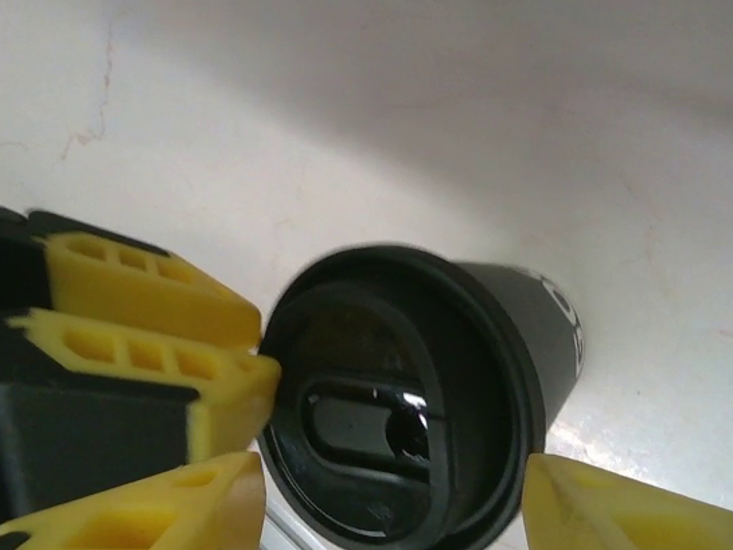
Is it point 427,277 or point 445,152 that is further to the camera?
point 445,152

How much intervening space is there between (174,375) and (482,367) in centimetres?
6.9

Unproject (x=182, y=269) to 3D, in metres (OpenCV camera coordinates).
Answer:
(-0.057, -0.002, 0.166)

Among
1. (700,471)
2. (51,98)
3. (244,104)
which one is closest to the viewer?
(700,471)

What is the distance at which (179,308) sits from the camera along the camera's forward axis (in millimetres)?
156

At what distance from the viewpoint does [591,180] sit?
0.675 feet

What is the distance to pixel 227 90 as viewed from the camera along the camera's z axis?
0.325m

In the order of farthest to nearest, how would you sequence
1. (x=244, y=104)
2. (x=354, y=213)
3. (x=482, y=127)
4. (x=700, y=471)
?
1. (x=244, y=104)
2. (x=354, y=213)
3. (x=482, y=127)
4. (x=700, y=471)

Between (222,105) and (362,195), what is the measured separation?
12.1 cm

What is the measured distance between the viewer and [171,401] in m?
0.108

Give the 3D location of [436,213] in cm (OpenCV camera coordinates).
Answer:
(3.3, -2.9, 24.8)

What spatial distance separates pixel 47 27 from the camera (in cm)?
44.8

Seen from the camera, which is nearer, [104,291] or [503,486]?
[503,486]

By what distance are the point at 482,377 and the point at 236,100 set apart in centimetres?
26.2

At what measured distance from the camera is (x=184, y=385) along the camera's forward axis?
4.57 inches

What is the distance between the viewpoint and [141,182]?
387 mm

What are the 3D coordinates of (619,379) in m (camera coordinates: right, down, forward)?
(0.101, 0.042, 0.205)

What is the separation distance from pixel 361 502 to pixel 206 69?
0.292m

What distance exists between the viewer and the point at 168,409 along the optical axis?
0.108 metres

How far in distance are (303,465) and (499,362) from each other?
0.201ft

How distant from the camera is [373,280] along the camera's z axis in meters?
0.133

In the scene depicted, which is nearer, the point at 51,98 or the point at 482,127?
the point at 482,127

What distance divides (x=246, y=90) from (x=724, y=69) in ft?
0.790
